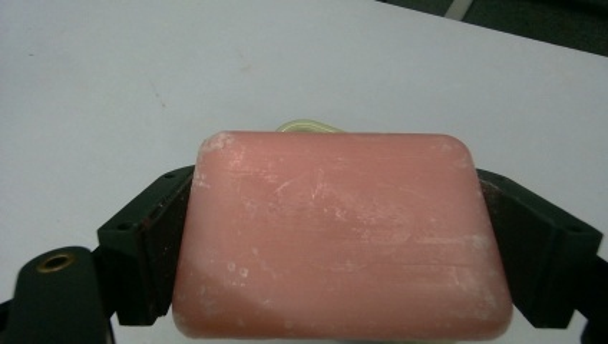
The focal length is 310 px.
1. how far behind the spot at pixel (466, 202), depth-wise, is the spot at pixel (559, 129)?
About 12.9cm.
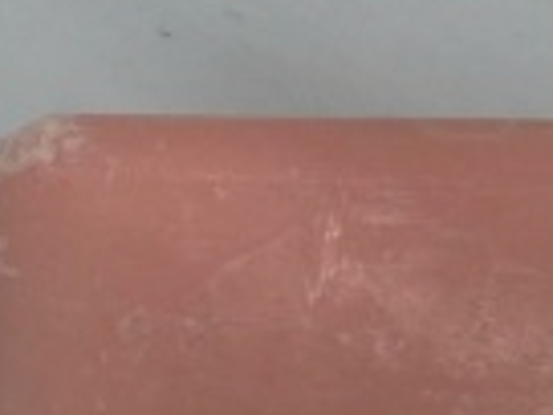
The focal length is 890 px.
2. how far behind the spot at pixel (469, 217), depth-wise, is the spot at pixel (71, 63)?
About 4.8cm.
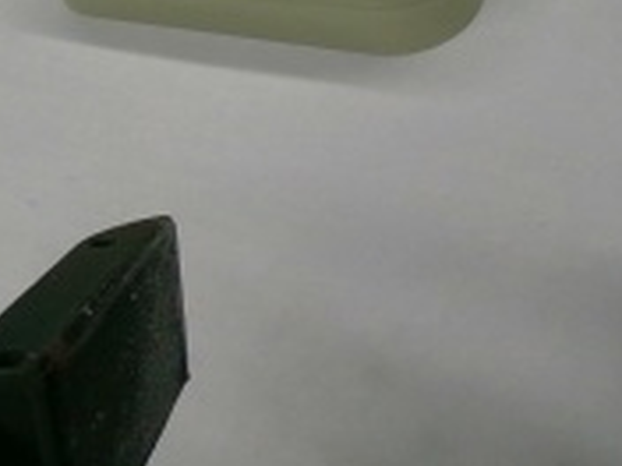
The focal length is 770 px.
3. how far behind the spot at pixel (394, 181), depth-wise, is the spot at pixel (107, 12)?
About 5.0cm.
